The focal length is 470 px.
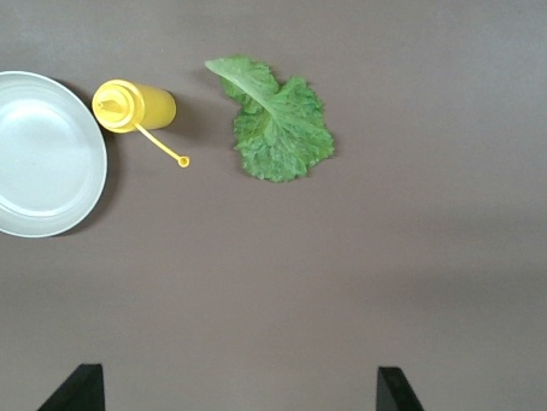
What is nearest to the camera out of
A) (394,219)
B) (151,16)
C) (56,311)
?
(151,16)

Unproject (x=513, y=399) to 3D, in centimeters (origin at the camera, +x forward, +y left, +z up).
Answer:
(62.6, -32.7, -26.4)

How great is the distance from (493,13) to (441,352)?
424 millimetres

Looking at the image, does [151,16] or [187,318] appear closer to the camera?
[151,16]

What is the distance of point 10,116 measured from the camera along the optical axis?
0.557 metres

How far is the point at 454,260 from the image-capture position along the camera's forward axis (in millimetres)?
588

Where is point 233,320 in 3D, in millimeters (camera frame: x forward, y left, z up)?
(613, 53, -151)

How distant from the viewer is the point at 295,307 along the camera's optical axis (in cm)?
60.7

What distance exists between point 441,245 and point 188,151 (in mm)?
336

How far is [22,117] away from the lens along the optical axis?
1.827 feet

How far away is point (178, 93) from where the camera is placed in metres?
0.555

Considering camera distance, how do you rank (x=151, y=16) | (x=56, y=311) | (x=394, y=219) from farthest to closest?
(x=56, y=311) > (x=394, y=219) > (x=151, y=16)

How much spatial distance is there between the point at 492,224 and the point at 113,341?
514 millimetres

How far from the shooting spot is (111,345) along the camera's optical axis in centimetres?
62.6

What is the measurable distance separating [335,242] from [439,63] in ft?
0.807

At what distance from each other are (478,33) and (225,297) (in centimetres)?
44.1

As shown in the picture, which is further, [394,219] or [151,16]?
[394,219]

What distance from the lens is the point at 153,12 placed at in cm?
53.6

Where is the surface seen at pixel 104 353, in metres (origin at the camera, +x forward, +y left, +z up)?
(0.628, 0.229, -0.201)

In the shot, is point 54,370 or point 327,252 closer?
point 327,252

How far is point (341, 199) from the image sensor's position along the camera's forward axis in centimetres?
57.6

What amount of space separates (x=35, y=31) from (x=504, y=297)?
66.2 centimetres

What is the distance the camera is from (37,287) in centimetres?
61.1
